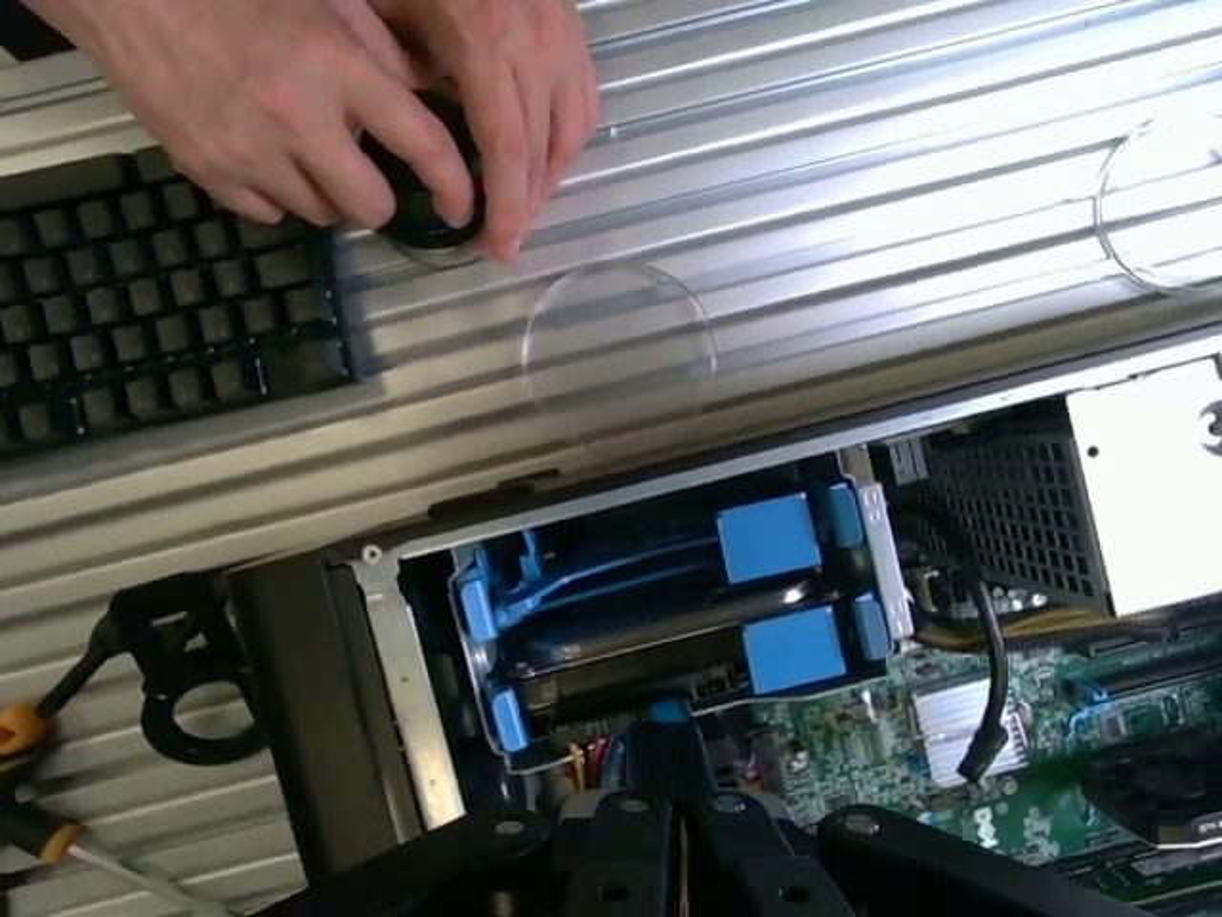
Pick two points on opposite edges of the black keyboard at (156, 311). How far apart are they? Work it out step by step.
Actual size ~ 12.0 cm
Opposite edges: (124, 157), (179, 418)
Size in the image = sqrt((179 - 124)**2 + (418 - 157)**2) = 267 px
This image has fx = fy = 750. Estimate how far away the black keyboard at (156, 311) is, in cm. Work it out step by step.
Depth = focal length * actual size / size in the image = 750 * 12.0 / 267 = 33.7 cm
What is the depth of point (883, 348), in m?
0.37
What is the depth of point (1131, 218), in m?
0.37
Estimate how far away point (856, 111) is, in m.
0.37
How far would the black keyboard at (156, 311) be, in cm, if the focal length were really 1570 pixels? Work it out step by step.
Depth = focal length * actual size / size in the image = 1570 * 12.0 / 267 = 70.6 cm
